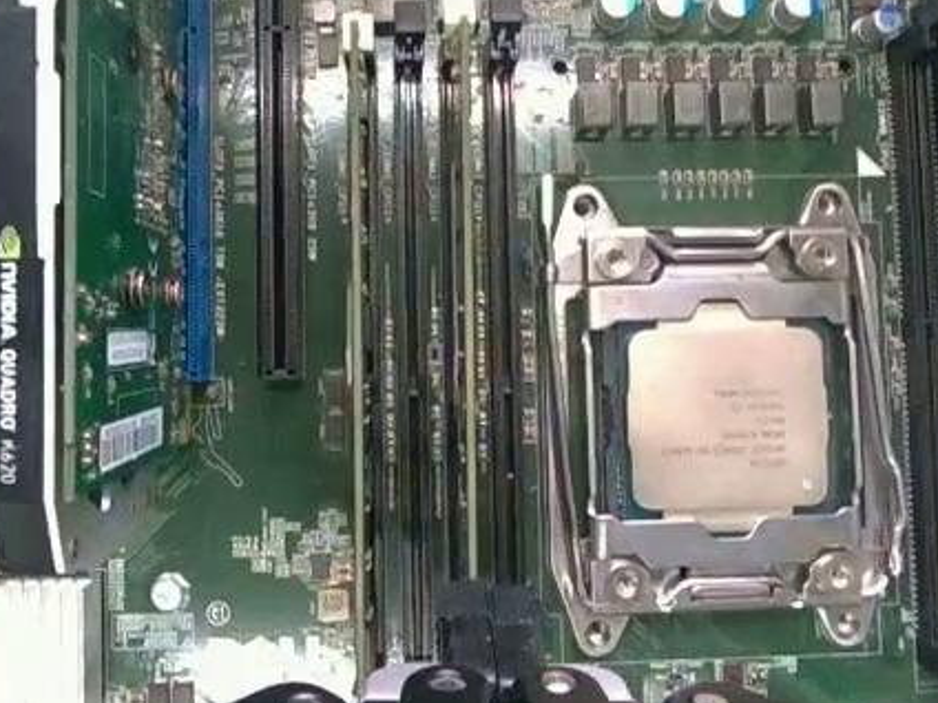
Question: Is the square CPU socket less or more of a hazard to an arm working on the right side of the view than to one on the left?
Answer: more

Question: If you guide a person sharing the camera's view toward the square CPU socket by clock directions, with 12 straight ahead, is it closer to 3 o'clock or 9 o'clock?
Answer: 3 o'clock

